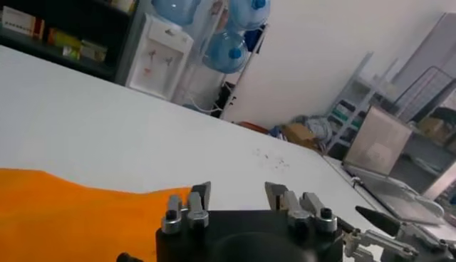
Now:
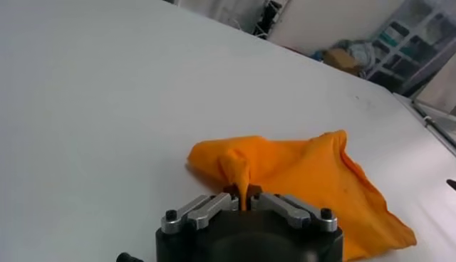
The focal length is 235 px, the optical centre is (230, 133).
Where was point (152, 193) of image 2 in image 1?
out of view
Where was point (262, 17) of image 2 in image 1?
[219, 96]
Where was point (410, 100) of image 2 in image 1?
[340, 162]
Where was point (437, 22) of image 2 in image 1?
[380, 100]
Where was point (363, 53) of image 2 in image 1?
[320, 126]
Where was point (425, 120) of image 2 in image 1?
[353, 181]
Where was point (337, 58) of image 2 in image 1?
[295, 131]
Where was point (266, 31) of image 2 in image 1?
[222, 107]
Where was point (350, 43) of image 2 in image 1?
[306, 118]
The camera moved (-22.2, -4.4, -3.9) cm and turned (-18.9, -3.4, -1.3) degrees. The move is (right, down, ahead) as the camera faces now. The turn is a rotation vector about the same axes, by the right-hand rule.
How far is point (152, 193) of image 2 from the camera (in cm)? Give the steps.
In image 1: out of view, so can't triangulate
Depth by eye ~ 20.2 cm
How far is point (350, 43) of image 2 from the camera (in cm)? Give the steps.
In image 1: (306, 118)
Lens distortion: small
Without the rotation = (306, 118) rotated by (18.9, 3.4, 1.3) degrees = (330, 36)
Shift in x = 330 - 350 = -20 px
Pixels from centre = 330 - 230 = 100 px
Depth = (focal length * move right - pixels from centre * move ahead) / shift = (235 * (-22.2) - 100 * (-3.9)) / (-20) = (-5217 - (-390)) / (-20) = -4827 / (-20) = 241.3 cm
